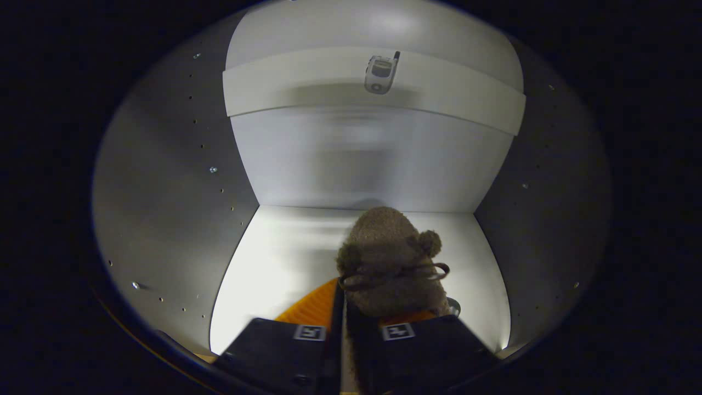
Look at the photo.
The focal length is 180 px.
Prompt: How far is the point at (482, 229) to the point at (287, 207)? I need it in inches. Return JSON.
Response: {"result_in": 11.3}

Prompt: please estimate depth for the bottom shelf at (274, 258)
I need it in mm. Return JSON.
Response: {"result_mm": 170}

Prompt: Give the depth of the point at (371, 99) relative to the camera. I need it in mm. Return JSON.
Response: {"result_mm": 133}

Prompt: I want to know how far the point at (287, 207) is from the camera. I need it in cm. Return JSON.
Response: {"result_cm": 23.4}

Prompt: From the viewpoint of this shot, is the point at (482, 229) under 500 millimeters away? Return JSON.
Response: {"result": true}

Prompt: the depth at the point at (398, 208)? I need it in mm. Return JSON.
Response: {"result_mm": 237}

